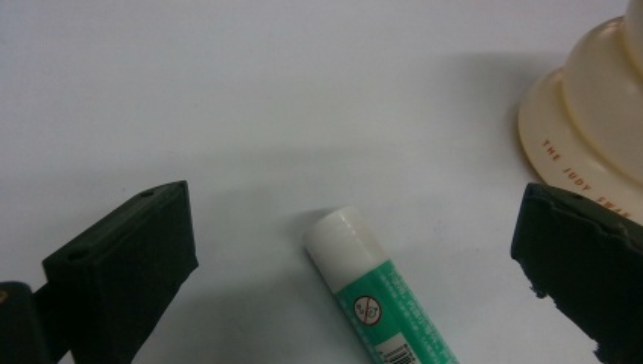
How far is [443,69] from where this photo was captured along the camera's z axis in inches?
8.40

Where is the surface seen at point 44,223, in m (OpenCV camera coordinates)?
(-0.107, 0.016, 0.126)

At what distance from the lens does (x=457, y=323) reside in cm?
14.0

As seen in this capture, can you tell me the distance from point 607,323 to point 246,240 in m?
0.115

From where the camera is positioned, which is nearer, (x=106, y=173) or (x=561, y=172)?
(x=106, y=173)

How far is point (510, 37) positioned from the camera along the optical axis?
246mm

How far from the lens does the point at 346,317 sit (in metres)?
0.133

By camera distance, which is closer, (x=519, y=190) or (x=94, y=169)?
(x=94, y=169)

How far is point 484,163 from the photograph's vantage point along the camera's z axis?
0.184m

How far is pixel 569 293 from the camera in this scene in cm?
7.4

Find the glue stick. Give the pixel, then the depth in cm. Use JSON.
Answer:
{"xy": [379, 291], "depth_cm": 11.5}

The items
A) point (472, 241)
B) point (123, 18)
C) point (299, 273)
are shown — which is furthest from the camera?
point (123, 18)

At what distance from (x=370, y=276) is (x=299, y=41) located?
0.147 meters

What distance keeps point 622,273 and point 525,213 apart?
0.024 metres

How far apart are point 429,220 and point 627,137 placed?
0.291 ft

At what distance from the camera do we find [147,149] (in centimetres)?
14.8

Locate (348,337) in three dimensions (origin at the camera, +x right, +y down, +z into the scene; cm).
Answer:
(1.0, 6.1, 12.9)

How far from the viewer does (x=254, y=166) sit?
0.509 feet
